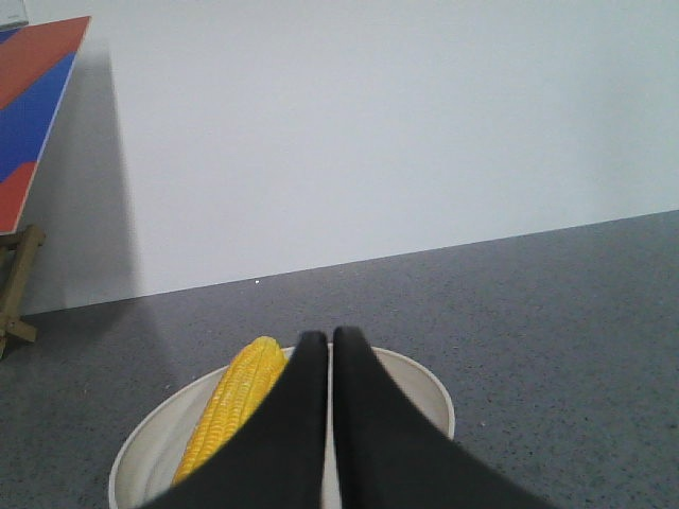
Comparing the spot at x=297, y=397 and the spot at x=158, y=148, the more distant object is the spot at x=158, y=148.
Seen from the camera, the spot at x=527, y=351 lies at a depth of 39.6 centimetres.
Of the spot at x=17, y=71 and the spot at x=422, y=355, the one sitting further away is the spot at x=17, y=71.
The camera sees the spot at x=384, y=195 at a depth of 66.6 centimetres.
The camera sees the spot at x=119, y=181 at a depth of 65.7 centimetres.
